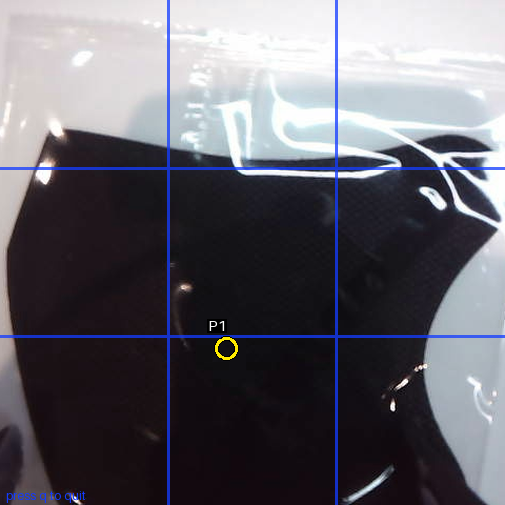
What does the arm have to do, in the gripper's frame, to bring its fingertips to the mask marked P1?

Right 0.3 cm / up 1.3 cm / forward 1.2 cm.

